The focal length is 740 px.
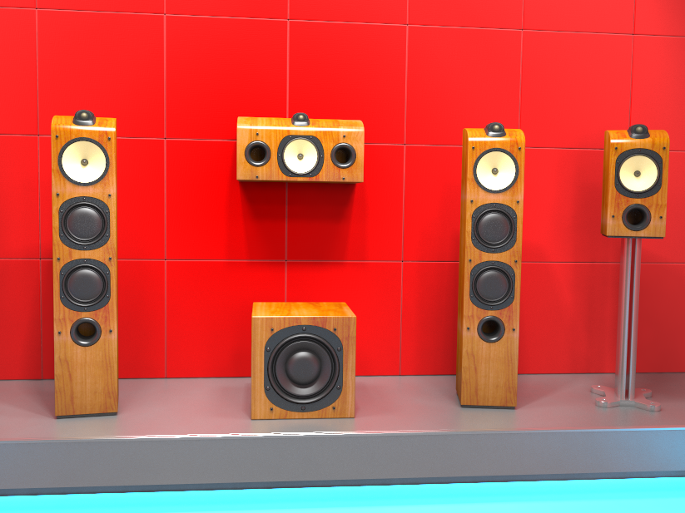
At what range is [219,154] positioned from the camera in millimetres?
3060

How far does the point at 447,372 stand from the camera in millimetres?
3235

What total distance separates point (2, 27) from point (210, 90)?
84 centimetres

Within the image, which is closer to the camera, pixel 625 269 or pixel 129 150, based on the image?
pixel 625 269

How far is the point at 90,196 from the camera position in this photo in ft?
8.17

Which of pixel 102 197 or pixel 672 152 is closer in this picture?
pixel 102 197

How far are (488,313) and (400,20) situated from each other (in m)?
1.30

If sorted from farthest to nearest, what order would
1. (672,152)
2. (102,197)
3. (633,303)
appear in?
1. (672,152)
2. (633,303)
3. (102,197)

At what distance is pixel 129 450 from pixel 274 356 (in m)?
0.55

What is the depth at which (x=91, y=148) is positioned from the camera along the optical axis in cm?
249

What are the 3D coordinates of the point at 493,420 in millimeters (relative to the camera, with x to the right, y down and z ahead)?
(526, 572, 2574)

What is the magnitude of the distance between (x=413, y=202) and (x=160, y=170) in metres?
1.07

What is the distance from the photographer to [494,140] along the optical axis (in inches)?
104

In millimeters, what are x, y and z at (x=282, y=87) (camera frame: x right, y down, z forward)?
(-249, -701, 3065)

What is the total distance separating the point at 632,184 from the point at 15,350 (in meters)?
2.51

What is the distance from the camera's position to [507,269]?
105 inches

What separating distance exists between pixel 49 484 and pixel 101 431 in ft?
0.70

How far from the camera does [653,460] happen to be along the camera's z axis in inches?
99.0

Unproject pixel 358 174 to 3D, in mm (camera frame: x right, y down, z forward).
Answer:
(62, -323, 2895)

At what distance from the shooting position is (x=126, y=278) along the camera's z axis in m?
3.06

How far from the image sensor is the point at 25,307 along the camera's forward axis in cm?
302

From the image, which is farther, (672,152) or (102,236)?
(672,152)

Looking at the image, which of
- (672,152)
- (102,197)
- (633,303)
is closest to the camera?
(102,197)
